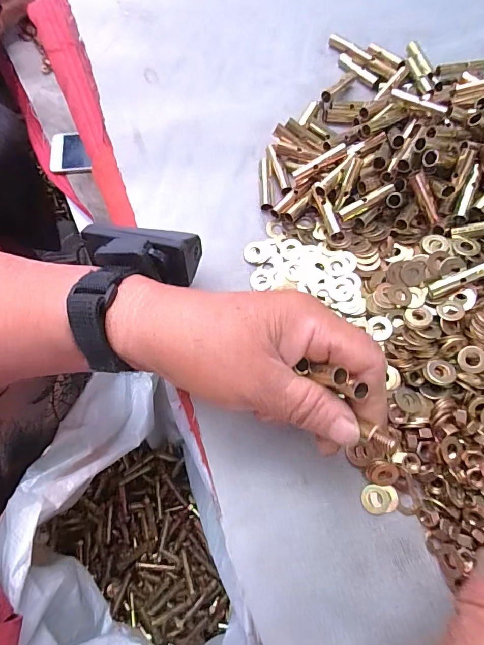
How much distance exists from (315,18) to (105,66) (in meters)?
0.21

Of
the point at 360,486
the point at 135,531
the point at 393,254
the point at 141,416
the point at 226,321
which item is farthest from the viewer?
the point at 135,531

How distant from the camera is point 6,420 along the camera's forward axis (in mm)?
314

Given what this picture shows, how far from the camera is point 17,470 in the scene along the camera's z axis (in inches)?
13.87

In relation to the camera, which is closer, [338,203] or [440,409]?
[440,409]

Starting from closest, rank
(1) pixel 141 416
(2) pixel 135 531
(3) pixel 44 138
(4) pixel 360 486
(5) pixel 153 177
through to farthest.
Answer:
(4) pixel 360 486, (5) pixel 153 177, (1) pixel 141 416, (2) pixel 135 531, (3) pixel 44 138

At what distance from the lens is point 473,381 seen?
24.6cm

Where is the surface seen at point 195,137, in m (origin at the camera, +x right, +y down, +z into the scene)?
(-0.038, -0.151, 0.326)

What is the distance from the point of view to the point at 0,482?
0.34 metres

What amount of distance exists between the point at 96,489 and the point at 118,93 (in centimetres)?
52.0

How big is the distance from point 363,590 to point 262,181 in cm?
28.3

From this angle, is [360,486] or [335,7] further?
[335,7]

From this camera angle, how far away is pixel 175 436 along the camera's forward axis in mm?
556

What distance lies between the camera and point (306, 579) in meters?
0.23

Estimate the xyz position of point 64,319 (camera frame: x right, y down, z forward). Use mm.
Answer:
(-94, -2, 210)

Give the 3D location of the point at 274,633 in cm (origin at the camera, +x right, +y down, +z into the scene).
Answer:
(1.8, 16.9, 21.7)

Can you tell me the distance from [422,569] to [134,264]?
0.791 feet

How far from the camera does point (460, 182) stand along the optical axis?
27.6 cm

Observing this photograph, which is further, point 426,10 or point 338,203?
point 426,10

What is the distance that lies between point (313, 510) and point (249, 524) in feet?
0.13

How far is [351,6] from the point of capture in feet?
1.29

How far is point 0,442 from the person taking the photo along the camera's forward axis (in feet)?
1.05

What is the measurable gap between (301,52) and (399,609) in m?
0.43
